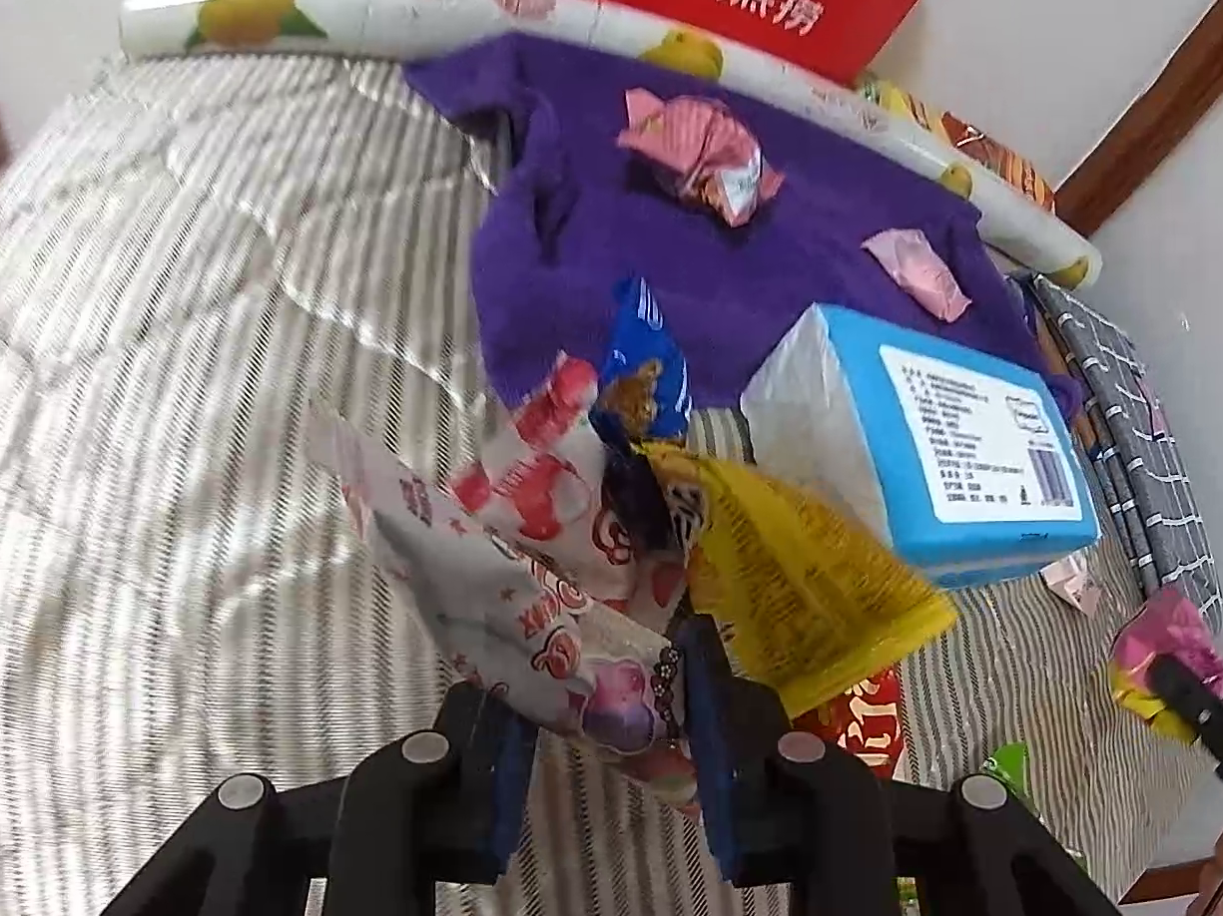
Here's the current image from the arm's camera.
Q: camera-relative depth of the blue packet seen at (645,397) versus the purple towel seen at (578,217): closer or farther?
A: closer
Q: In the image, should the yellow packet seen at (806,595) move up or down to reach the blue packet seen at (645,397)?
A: up
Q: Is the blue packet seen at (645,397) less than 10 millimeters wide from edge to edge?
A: no
